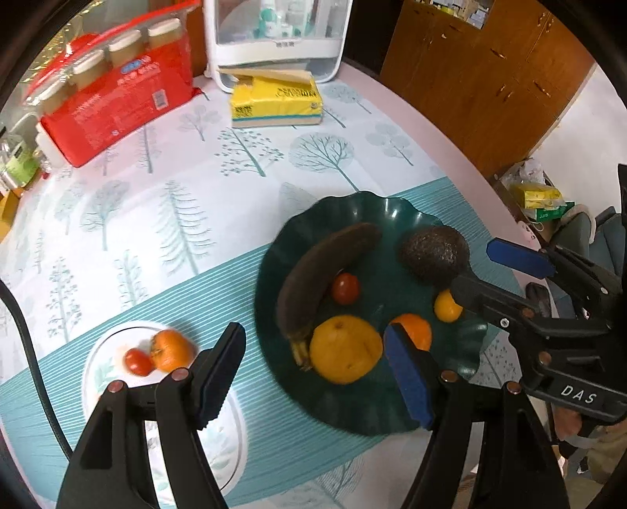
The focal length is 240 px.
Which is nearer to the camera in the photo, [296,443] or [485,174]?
[296,443]

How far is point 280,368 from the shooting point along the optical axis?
6.88 inches

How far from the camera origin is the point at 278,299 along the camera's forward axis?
0.192 m

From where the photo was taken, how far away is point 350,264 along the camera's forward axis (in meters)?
0.233

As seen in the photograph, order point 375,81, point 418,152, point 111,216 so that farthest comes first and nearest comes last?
point 375,81, point 418,152, point 111,216

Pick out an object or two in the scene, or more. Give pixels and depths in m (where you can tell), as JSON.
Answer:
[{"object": "red multipack", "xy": [114, 109]}, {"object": "dark green wavy plate", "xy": [352, 199], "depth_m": 0.247}, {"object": "yellow tissue pack", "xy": [276, 102], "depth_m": 0.279}, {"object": "blackened banana", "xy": [325, 266], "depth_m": 0.202}, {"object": "small yellow fruit", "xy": [447, 307], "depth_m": 0.206}, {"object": "tangerine", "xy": [415, 331], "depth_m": 0.180}]

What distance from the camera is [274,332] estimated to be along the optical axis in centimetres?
18.5

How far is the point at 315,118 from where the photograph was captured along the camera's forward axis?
12.37 inches

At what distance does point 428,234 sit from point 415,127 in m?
0.290

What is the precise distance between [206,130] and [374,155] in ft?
0.850

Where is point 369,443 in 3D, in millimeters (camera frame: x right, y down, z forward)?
(54, 166, 175)

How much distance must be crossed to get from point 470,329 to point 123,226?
0.418 meters

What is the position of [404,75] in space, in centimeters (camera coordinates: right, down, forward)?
(73.9, -152.1, 138.0)

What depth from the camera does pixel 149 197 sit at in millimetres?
247

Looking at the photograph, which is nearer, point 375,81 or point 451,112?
point 375,81

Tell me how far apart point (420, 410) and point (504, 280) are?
0.308 m

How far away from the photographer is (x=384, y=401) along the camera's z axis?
0.182 meters

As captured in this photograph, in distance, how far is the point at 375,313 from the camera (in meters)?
0.219
